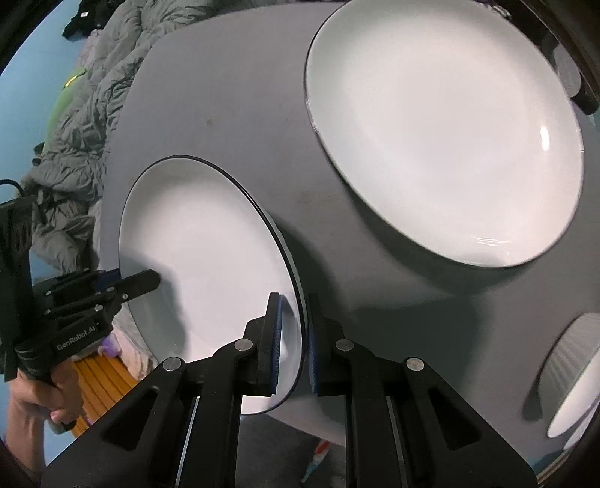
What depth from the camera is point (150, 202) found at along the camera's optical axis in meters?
0.139

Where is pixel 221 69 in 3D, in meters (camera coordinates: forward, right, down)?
(0.153, -0.060, -0.151)

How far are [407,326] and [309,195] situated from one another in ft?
0.338

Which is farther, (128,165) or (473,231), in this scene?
(128,165)

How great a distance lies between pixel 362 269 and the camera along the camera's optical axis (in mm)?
134

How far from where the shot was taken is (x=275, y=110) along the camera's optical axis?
5.56 inches

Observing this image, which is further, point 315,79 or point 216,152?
point 216,152

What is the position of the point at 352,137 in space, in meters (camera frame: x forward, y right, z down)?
(0.104, 0.031, -0.053)

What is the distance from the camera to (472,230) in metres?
0.095

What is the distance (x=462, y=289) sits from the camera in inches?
4.31

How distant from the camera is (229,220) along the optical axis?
12.5 centimetres

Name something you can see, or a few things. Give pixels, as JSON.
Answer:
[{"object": "ribbed bowl", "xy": [574, 372]}]

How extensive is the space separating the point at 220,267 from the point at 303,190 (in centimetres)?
7.0

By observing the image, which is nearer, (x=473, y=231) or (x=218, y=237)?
(x=473, y=231)

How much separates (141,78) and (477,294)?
398 mm

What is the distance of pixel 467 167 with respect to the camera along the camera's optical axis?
9.6cm

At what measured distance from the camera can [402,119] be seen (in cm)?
10.4

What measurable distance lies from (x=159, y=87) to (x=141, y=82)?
5.7 cm
